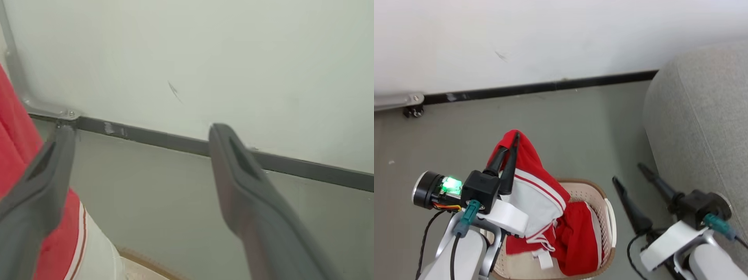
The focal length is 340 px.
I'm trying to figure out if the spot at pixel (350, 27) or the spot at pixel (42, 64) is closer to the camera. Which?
the spot at pixel (350, 27)
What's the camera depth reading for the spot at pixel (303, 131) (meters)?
approximately 0.800 m
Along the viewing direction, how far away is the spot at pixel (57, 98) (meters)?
approximately 0.982 m
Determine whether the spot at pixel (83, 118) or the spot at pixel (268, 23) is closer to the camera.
the spot at pixel (268, 23)
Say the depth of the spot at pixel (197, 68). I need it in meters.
approximately 0.788 m
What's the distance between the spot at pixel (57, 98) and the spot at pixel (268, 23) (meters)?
approximately 0.627 m
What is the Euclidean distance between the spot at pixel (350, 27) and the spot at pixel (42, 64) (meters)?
approximately 0.751 m
